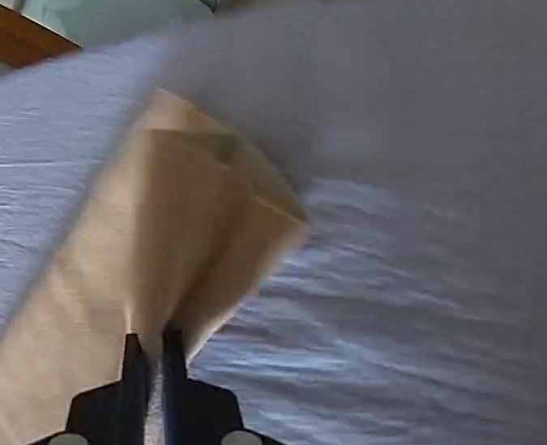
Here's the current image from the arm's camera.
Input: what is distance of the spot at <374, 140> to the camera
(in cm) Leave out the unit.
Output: 15
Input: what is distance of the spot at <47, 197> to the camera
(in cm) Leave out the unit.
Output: 22
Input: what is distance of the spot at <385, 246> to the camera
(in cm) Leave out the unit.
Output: 14
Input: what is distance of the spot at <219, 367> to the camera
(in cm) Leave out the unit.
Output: 15
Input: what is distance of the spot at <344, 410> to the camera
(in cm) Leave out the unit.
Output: 13
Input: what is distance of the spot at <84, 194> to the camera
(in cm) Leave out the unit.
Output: 21
